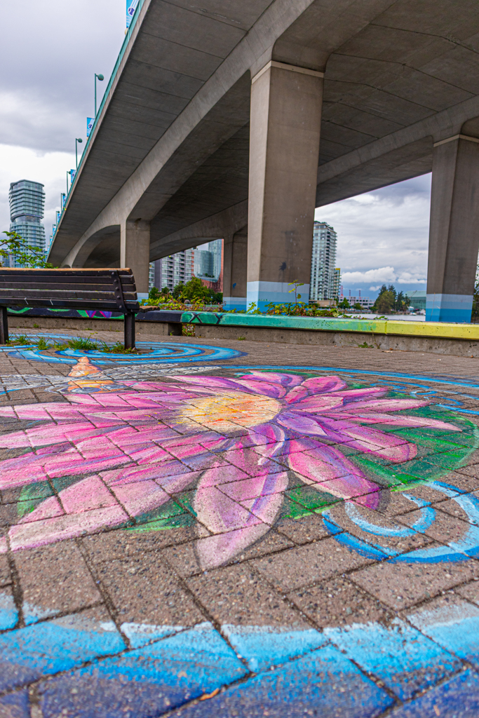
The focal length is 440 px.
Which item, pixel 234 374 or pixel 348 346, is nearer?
pixel 234 374

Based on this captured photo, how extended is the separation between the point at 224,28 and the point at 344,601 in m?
15.8

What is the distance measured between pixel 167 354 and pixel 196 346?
1.68m

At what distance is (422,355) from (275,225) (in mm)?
6843

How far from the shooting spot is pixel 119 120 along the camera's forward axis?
20188 mm

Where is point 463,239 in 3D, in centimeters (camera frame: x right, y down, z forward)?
(951, -508, 1856)

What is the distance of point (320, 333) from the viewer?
959 centimetres

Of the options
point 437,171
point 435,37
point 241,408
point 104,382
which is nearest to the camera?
point 241,408

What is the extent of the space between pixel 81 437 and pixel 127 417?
0.48 meters

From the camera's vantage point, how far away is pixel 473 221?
61.1ft

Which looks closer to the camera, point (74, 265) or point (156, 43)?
point (156, 43)

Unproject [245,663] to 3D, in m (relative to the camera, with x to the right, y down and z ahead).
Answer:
(0.02, 0.78, 1.12)

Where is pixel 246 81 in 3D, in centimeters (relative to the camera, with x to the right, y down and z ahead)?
(23, -916, 1441)

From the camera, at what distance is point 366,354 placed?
7.75 metres

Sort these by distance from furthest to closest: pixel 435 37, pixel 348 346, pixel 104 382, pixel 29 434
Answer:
pixel 435 37, pixel 348 346, pixel 104 382, pixel 29 434

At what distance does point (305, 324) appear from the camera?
9.73m

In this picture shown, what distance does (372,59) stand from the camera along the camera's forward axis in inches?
557

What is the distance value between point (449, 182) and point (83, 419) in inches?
779

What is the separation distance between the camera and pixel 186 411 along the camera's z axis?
3.46m

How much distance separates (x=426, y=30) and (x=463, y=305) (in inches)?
416

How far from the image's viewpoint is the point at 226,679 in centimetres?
108

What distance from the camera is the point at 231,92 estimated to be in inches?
603

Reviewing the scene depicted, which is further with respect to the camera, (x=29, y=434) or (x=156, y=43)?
(x=156, y=43)
